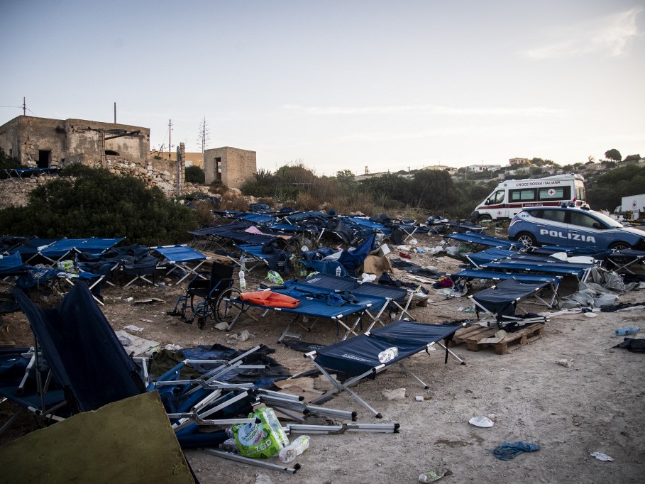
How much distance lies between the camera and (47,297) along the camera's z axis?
7.13m

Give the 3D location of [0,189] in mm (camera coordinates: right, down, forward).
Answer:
(-11694, -1893, 16535)

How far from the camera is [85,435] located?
7.10 ft

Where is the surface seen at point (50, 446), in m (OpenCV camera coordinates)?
(-1.26, 0.95, 2.12)

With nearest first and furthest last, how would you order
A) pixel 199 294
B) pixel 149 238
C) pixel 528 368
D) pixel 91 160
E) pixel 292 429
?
1. pixel 292 429
2. pixel 528 368
3. pixel 199 294
4. pixel 149 238
5. pixel 91 160

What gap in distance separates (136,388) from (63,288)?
206 inches

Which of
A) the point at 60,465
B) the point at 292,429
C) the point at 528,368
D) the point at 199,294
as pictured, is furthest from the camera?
the point at 199,294

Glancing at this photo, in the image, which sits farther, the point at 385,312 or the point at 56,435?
the point at 385,312

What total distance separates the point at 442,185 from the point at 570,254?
16124mm

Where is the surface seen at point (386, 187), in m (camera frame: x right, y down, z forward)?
(3.64, -3.13, 26.01)

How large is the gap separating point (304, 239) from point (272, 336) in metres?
4.95

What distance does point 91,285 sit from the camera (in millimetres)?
7281

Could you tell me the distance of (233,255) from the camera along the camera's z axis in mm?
10737

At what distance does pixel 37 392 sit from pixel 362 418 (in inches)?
97.2

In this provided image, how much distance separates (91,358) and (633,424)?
390cm

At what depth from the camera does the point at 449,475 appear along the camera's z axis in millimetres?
2871

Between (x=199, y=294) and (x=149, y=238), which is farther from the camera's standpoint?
(x=149, y=238)

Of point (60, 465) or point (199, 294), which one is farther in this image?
point (199, 294)

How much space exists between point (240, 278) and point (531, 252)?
6.46 meters

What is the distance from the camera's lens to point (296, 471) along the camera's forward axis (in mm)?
2959

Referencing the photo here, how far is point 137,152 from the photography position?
2156 cm

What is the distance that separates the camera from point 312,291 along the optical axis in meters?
6.74

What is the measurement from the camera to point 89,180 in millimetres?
11838
